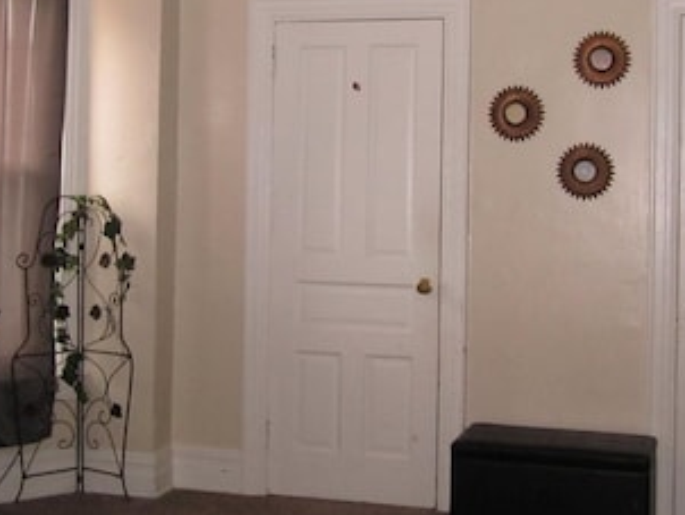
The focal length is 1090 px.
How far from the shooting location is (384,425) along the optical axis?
15.6ft

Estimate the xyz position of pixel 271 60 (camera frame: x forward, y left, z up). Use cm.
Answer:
(479, 31, 87)

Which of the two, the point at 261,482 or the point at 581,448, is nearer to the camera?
the point at 581,448

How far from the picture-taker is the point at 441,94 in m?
4.57

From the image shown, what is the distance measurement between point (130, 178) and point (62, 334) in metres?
0.73

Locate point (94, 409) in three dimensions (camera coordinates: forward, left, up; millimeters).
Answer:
(4999, 1096, -665)

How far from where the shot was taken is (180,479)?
5051mm

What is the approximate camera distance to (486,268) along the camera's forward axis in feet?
15.0

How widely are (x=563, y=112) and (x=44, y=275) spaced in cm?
234

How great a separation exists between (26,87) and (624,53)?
255 cm

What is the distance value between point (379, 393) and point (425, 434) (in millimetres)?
258

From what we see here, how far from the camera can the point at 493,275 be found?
4.57 meters

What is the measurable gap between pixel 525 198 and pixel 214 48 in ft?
5.08

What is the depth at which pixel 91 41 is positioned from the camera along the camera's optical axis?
491 centimetres

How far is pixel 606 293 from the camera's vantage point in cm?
443

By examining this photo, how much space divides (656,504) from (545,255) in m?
1.07

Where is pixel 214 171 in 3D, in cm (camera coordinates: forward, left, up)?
(493, 57, 39)

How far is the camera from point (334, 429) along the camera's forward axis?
483cm

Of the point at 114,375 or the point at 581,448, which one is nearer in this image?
the point at 581,448

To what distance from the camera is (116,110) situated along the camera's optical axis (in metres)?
4.88
